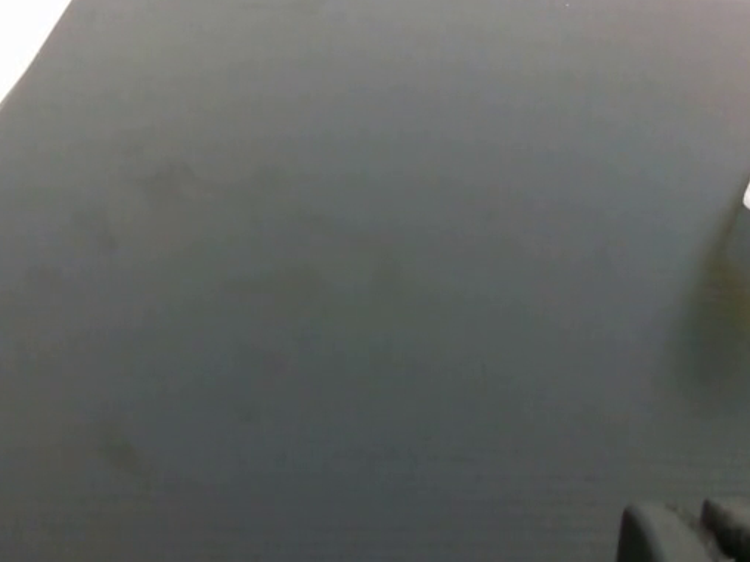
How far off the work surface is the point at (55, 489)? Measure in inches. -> 0.0
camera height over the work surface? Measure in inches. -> 7.4
